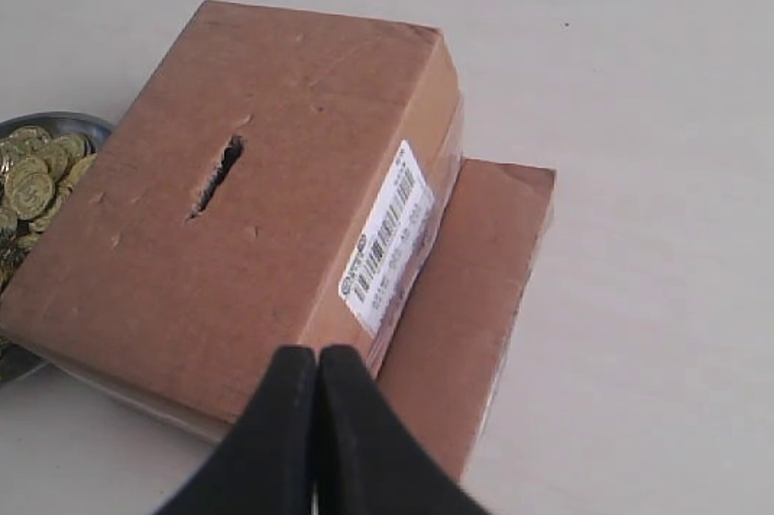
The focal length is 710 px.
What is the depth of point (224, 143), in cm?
31.5
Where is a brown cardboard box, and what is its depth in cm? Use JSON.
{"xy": [226, 232], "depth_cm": 28.8}
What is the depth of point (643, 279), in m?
0.344
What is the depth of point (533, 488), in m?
0.307
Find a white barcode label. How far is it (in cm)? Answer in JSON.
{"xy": [394, 227], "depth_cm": 30.5}
